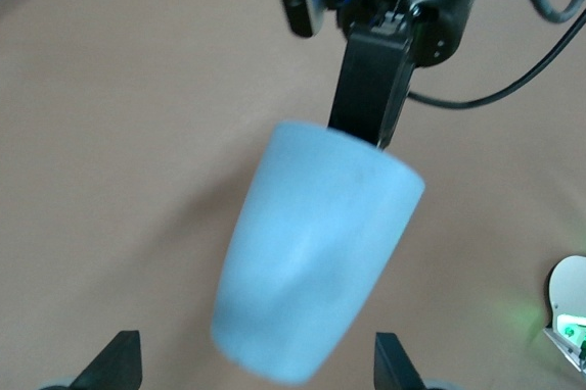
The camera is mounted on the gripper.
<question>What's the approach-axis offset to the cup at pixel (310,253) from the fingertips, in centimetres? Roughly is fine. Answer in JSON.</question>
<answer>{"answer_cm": 9}</answer>
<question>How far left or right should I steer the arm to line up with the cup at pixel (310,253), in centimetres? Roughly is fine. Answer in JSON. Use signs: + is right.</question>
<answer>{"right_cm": 3}</answer>
